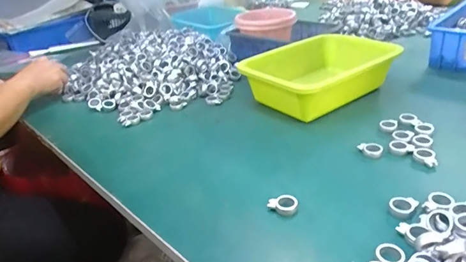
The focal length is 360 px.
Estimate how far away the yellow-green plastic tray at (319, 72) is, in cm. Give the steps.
Opposite edges: (254, 97), (403, 48)
Real size: about 29.5 cm
Size in the image = sqrt((403 - 254)^2 + (97 - 48)^2) = 157 px
Depth = focal length * real size / size in the image = 360 * 29.5 / 157 = 67.6 cm
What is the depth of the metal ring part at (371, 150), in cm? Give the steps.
Opposite edges: (356, 146), (382, 153)
Real size: about 3.7 cm
Size in the image = sqrt((382 - 356)^2 + (153 - 146)^2) = 27 px
Depth = focal length * real size / size in the image = 360 * 3.7 / 27 = 49.3 cm
